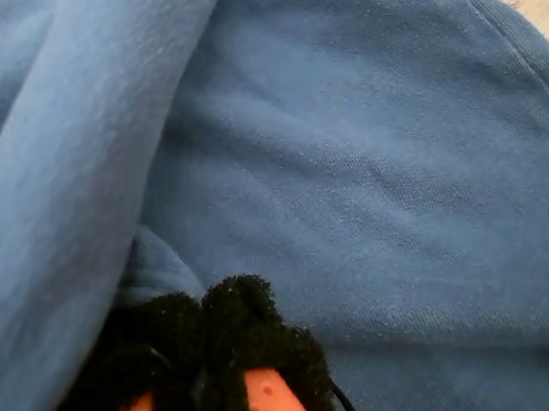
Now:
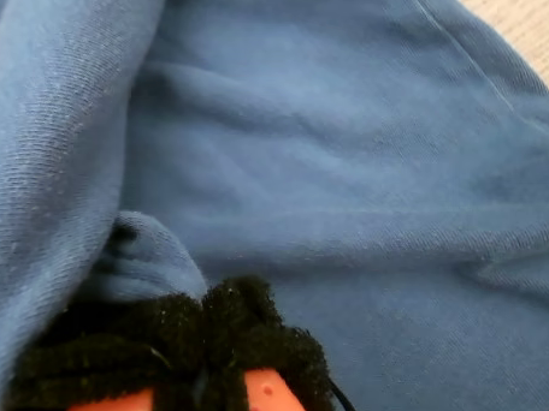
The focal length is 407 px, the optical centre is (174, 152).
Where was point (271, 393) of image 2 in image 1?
on the gripper
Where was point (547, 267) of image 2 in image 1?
out of view
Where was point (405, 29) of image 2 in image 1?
[488, 69]
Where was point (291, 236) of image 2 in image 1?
[365, 312]
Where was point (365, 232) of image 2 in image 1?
[453, 310]
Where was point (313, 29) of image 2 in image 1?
[380, 65]
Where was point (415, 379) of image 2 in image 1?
out of view
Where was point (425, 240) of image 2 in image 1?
[521, 320]
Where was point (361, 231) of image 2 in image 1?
[448, 308]
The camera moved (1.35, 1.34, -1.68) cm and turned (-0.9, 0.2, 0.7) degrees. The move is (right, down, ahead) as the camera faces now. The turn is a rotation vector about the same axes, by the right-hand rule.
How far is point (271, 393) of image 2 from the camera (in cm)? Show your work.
Match in image 1: it moves with the camera, so can't triangulate
Depth ~ 7.7 cm
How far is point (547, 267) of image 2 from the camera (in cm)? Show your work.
Match in image 1: out of view, so can't triangulate
Depth ~ 11.2 cm
